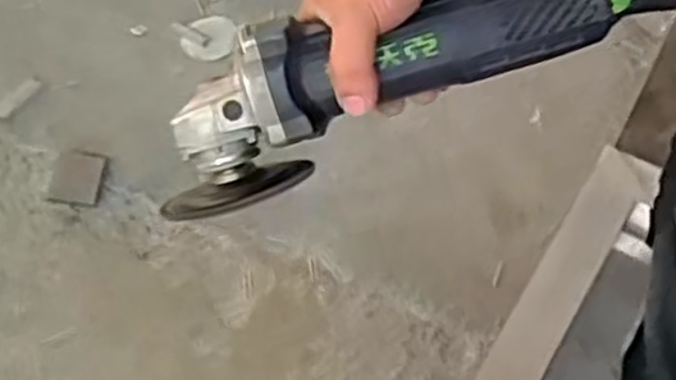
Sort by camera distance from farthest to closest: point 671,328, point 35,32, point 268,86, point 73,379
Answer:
1. point 35,32
2. point 73,379
3. point 671,328
4. point 268,86

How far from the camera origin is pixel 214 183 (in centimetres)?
51.7

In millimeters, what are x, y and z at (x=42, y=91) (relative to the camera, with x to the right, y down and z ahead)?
(-562, -188, 1614)

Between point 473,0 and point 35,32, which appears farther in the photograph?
point 35,32

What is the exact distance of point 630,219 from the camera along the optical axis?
0.889m

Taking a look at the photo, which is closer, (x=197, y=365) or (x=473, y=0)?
(x=473, y=0)

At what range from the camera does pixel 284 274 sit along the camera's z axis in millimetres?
1388

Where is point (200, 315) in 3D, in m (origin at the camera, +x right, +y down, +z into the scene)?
(-0.219, 0.199, 1.363)

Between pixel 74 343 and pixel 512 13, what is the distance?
1.047 metres

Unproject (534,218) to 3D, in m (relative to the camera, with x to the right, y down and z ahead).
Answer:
(0.346, 0.049, 1.532)

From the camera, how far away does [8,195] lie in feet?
4.878

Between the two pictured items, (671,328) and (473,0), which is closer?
(473,0)

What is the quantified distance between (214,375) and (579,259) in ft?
2.155

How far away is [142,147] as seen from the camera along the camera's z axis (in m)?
1.515

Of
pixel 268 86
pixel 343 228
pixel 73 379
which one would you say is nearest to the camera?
pixel 268 86

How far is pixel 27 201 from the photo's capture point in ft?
4.910

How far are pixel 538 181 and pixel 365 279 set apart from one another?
1.192 ft

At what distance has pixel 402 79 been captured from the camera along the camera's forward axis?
489 mm

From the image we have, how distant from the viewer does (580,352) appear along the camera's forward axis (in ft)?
2.733

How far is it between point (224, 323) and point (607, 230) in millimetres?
680

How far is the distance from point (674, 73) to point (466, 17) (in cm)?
69.3

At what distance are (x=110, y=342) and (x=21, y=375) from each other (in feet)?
0.462

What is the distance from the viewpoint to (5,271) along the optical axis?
54.50 inches
